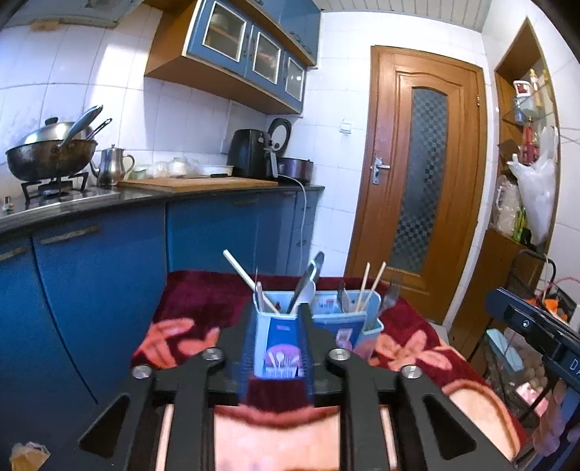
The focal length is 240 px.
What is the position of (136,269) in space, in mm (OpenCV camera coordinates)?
(-401, 85, 518)

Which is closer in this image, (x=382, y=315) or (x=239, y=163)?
(x=382, y=315)

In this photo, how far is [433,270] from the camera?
55.44 inches

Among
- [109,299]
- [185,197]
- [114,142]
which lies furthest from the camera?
[114,142]

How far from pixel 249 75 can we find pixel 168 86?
412 millimetres

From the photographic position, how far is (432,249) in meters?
1.395

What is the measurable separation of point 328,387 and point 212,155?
1.450 meters

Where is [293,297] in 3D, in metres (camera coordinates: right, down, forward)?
(0.005, 0.087, 0.324)

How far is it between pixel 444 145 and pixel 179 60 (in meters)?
1.546

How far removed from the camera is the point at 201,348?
1.050ft

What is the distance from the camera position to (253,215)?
982 mm

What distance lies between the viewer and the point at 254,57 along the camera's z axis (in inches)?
37.79

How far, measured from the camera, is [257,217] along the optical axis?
40.21 inches

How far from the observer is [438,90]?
1137 mm

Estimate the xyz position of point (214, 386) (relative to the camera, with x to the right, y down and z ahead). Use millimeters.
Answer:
(-24, 49, 62)

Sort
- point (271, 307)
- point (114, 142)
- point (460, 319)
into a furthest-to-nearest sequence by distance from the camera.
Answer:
point (460, 319) > point (114, 142) > point (271, 307)

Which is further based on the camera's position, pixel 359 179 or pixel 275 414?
pixel 359 179

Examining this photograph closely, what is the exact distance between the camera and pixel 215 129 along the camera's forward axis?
1.282m

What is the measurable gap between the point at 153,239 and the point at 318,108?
148.0 centimetres

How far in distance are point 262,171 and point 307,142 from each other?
1.871 ft

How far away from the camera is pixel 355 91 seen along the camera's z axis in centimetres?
140.2

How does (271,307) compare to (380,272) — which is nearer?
(271,307)

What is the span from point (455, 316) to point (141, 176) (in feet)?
6.606
